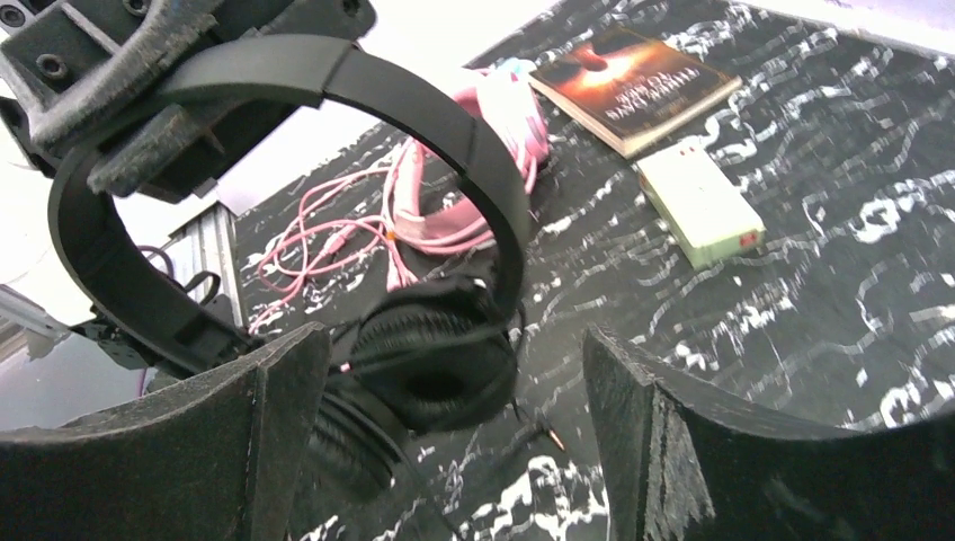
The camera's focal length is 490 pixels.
Which side of the headband at (253, 68) needs a block so the pink headphones at (448, 231) can't slide sideways into it, left or right, from the camera's view?

right

If a tracker's offset is estimated x minus true x (rightward positive), and it put the estimate on the pink headphones at (448, 231) when the truth was the headband at (253, 68), is the offset positive or negative?

positive

Reading the picture upward from its lower edge, which comes last, the headband at (253, 68) or the black headphones at (429, 378)?

the headband

